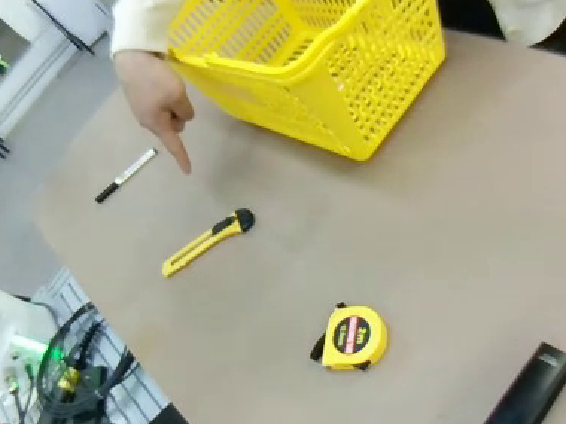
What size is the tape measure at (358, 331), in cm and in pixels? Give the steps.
Real span: about 6.6 cm
Opposite edges: (338, 370), (371, 308)
Apparent span = sqrt((371 - 338)^2 + (370 - 308)^2) = 70 px
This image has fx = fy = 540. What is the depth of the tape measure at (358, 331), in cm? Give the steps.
Depth = focal length * real span / apparent span = 540 * 6.6 / 70 = 50.9 cm
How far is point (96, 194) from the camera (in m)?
0.912
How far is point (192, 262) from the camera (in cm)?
69.6
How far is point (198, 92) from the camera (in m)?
0.891
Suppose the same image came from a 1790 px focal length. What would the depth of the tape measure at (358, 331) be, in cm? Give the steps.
Depth = focal length * real span / apparent span = 1790 * 6.6 / 70 = 168.8 cm
